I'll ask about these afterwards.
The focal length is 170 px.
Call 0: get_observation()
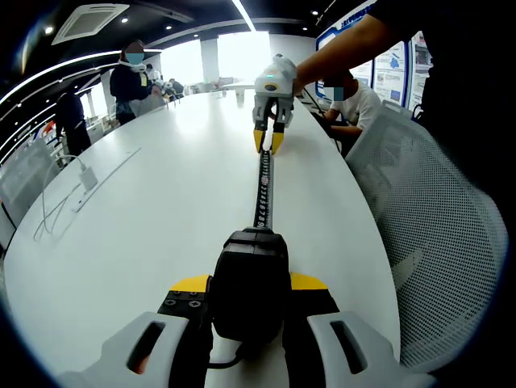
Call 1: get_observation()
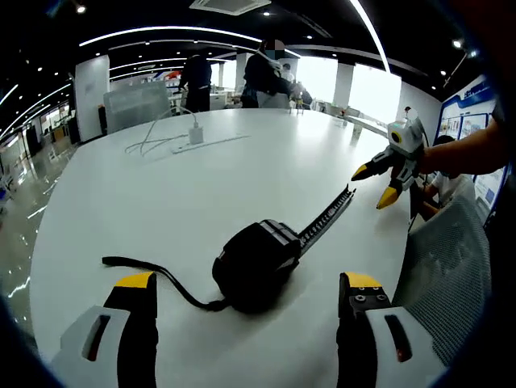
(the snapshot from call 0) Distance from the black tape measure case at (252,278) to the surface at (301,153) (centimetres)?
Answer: About 34.8 cm.
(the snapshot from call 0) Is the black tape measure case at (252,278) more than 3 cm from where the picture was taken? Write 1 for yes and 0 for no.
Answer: 1
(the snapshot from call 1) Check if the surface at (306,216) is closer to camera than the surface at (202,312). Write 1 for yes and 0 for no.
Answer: 0
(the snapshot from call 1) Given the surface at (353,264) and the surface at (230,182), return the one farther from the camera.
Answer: The surface at (230,182).
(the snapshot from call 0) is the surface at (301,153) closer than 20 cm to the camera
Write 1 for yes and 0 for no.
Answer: 0
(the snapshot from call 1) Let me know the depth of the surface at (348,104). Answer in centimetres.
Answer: About 424.6 cm.
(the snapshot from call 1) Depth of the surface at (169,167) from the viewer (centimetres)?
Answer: About 38.4 cm.
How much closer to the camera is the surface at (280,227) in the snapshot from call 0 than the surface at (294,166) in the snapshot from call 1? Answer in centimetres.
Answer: 22.0 cm.
